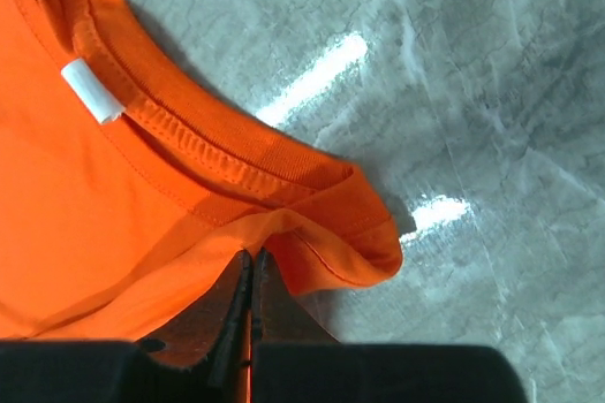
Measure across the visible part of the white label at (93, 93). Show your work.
Physical size: about 2.7 cm
Edges: (68, 65), (115, 118)
Size in pixels = sqrt((115 - 68)^2 + (118 - 65)^2) = 71 px
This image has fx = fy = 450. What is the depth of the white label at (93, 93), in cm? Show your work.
Distance from the camera = focal length * physical size / size in pixels = 450 * 2.7 / 71 = 17.1 cm
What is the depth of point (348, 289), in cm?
19.8
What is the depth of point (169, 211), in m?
0.222
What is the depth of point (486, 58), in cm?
13.6
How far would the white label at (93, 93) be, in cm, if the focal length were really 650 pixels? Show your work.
Distance from the camera = focal length * physical size / size in pixels = 650 * 2.7 / 71 = 24.7 cm
